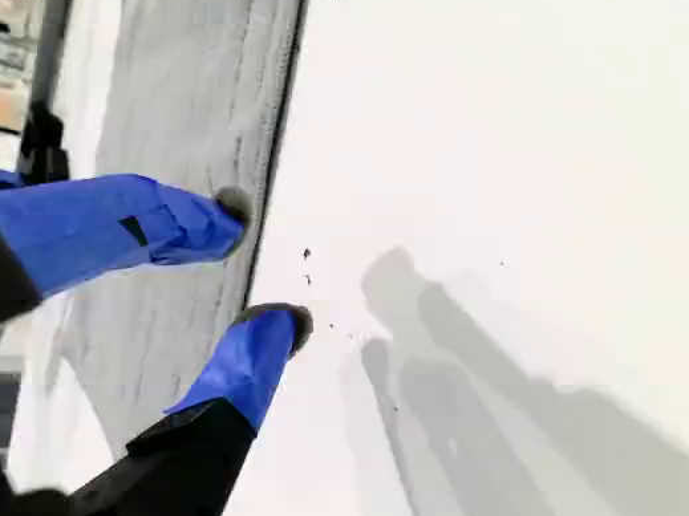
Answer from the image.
What depth does the camera see the spot at x=457, y=96 at?
A) 30.4 cm
B) 14.1 cm
C) 6.5 cm
B
quick q: the spot at x=250, y=51 under 10 cm from the cam?
A) No
B) Yes
A
Pick the farther one: the spot at x=409, y=427 or the spot at x=142, y=385.
A) the spot at x=142, y=385
B) the spot at x=409, y=427
A
